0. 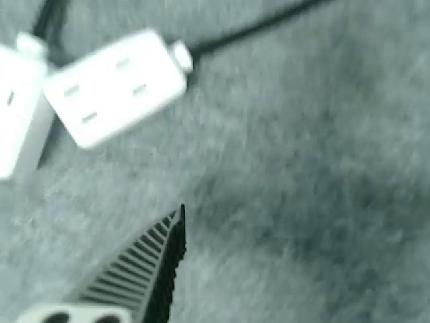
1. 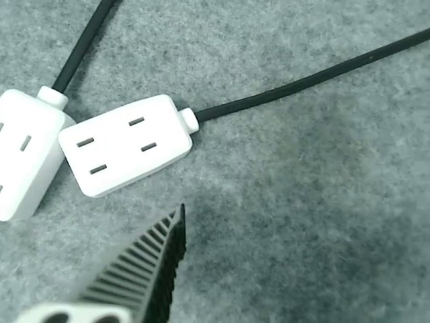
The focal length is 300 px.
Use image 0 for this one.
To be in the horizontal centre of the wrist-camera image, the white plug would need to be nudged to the right.
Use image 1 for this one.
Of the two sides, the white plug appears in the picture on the left.
